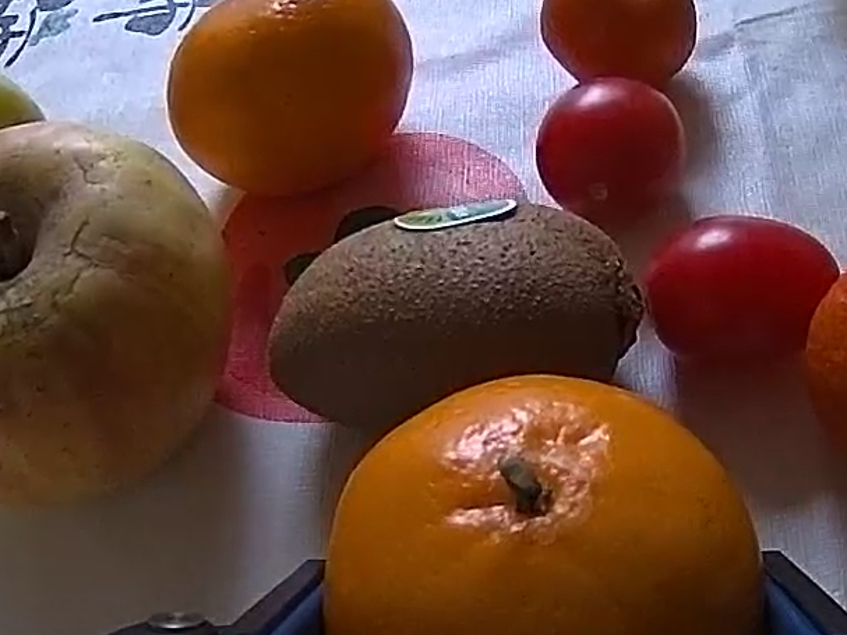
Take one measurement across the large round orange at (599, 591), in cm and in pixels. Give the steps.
Actual size ~ 5.4 cm
Opposite edges: (325, 591), (761, 591)
Apparent size = 761 - 325 = 436 px
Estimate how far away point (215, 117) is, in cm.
21.7
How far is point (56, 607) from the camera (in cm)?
17.7
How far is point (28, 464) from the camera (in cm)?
15.6
